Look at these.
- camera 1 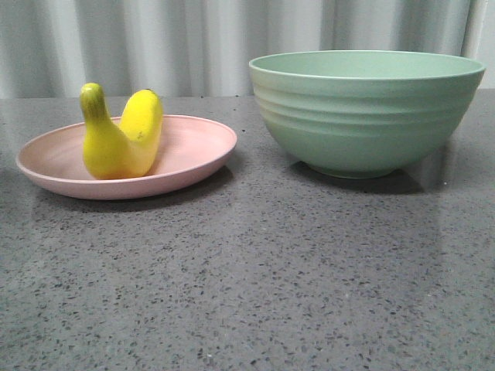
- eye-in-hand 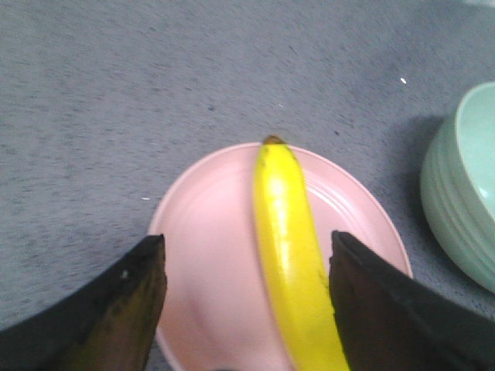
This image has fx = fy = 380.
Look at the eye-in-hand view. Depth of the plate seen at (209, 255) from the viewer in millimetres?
270 millimetres.
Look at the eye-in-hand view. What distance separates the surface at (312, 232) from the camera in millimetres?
252 millimetres.
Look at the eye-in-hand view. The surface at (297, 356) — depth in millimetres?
225 millimetres.
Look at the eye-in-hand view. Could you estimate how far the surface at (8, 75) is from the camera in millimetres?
296 millimetres.
